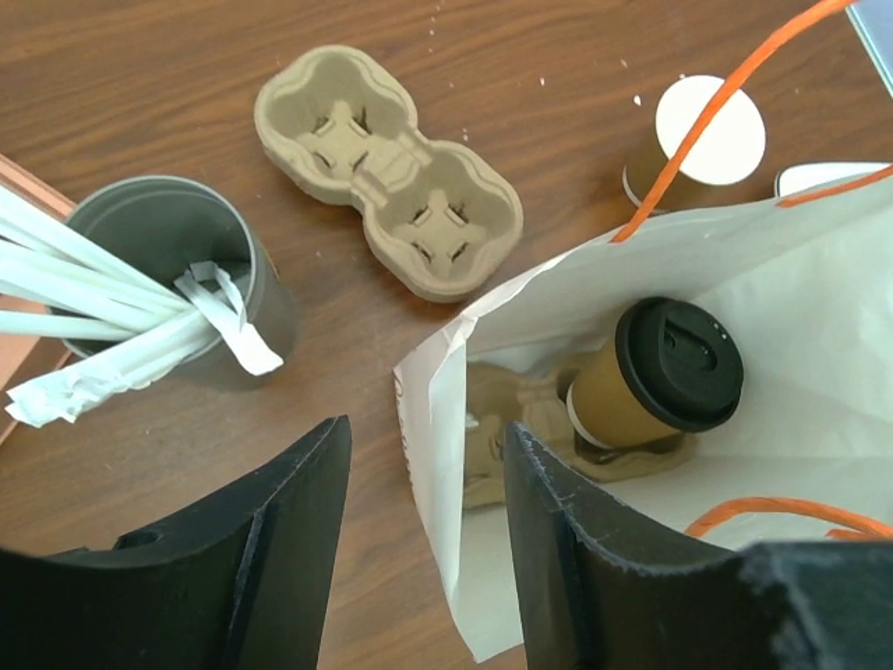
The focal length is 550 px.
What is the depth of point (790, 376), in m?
0.31
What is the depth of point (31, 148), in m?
0.43
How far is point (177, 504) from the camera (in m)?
0.40
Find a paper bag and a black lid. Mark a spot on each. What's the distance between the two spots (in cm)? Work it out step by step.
Paper bag: at (796, 279), depth ≈ 29.7 cm
Black lid: at (677, 355), depth ≈ 32.6 cm
Offset in the image plane ≈ 6.9 cm
Depth offset = 32.6 - 29.7 = 2.9 cm
Distance = sqrt(offset in the image plane^2 + depth offset^2) = sqrt(6.9^2 + 2.9^2) = 7.5 cm
